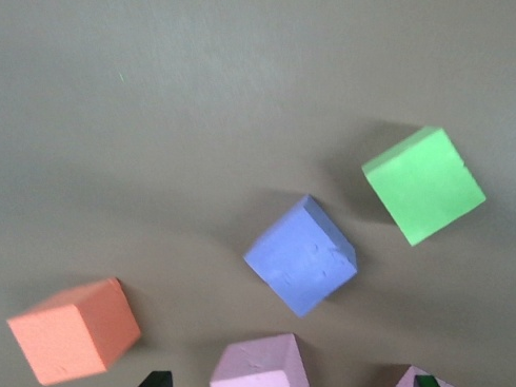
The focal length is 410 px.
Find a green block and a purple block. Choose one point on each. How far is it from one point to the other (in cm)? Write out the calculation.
Green block: at (422, 180), depth ~ 27.8 cm
Purple block: at (302, 256), depth ~ 29.7 cm
Gap in the image plane ~ 9.8 cm
Depth gap = 29.7 - 27.8 = 1.9 cm
Straight-line distance = sqrt(gap in the image plane**2 + depth gap**2) = sqrt(9.8**2 + 1.9**2) = 10.0 cm
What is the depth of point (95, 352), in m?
0.32
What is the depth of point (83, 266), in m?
0.37
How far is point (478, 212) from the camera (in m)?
0.34
